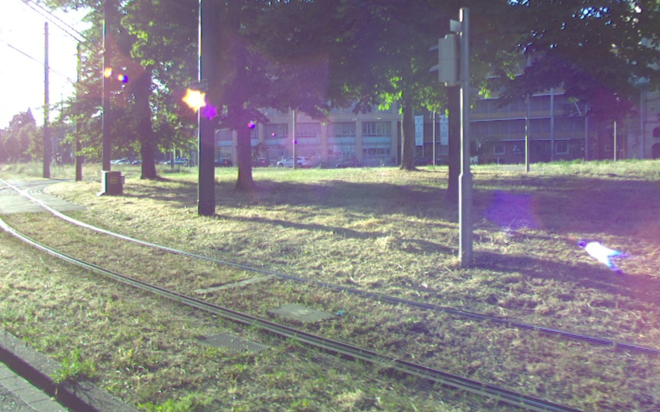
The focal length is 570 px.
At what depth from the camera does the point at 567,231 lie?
8626mm

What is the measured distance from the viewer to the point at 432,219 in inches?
409

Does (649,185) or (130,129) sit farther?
(130,129)

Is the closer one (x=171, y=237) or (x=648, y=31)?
(x=648, y=31)

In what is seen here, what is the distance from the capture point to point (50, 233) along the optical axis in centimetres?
1214

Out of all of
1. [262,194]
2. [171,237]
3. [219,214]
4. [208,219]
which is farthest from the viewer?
[262,194]

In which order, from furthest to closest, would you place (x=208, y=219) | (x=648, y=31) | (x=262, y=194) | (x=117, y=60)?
1. (x=117, y=60)
2. (x=262, y=194)
3. (x=208, y=219)
4. (x=648, y=31)

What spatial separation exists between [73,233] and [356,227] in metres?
6.10

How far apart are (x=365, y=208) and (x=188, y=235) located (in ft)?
12.6

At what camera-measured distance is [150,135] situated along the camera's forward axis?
25994 millimetres

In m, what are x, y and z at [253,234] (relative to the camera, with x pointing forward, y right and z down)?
(10.38, -1.38, 0.49)

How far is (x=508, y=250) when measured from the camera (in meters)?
7.69

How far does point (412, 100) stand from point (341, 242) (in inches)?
527

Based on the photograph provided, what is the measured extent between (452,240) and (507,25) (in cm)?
352

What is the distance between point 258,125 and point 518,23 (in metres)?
10.5

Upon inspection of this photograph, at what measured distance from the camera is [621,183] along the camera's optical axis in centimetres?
1537

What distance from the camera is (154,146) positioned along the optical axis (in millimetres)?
25457

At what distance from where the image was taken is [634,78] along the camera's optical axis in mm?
8519

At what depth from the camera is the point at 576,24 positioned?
994 centimetres

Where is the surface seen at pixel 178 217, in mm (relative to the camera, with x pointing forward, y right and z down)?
(13394, -3510, 238)

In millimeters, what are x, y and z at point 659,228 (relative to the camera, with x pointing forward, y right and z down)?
(8392, 4816, 322)

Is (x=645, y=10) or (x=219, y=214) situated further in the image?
(x=219, y=214)

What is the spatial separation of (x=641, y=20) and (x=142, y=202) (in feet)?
45.9
